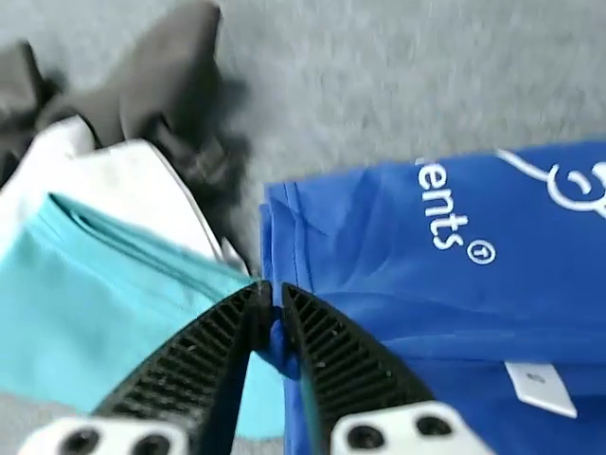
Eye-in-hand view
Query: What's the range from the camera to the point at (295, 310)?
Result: 11.5 centimeters
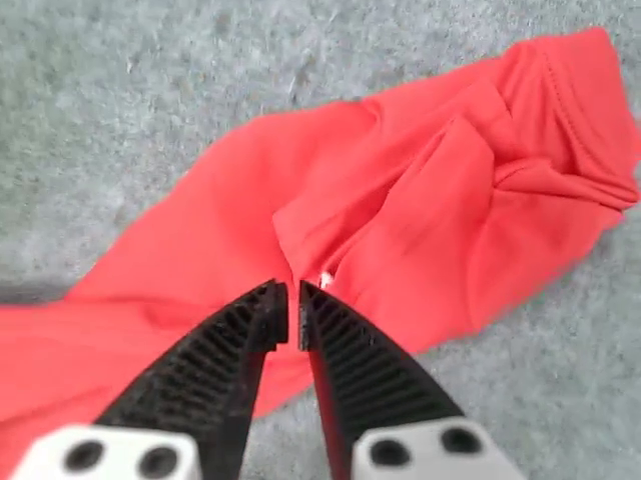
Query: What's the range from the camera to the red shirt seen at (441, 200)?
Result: 19.8 centimeters
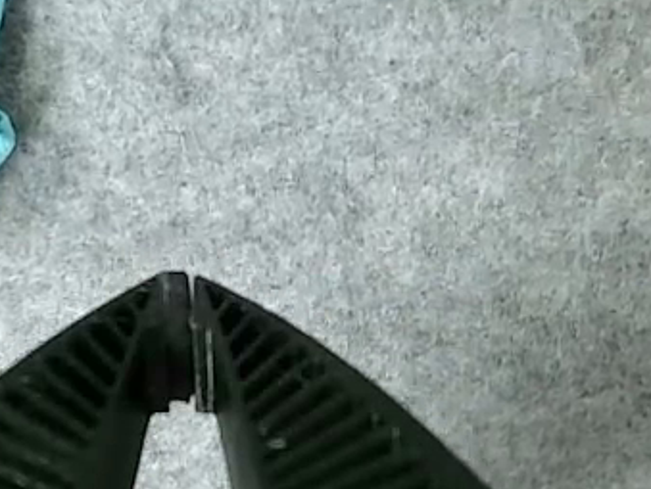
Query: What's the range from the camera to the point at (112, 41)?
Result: 19.6 centimeters
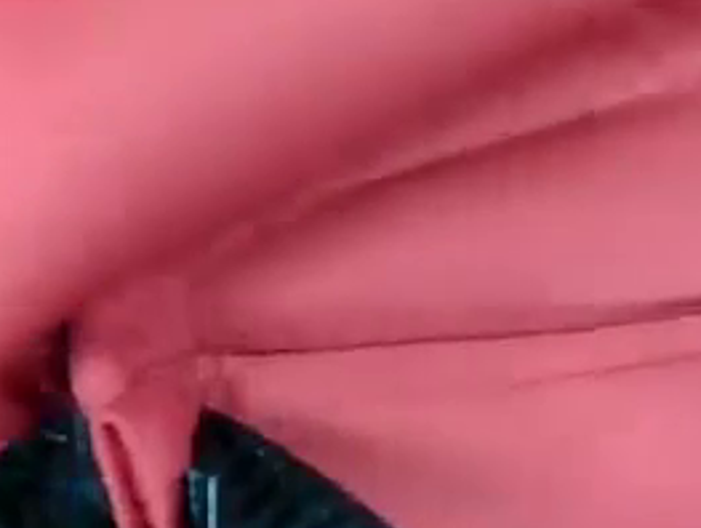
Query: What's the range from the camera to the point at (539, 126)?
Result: 14.3 centimeters
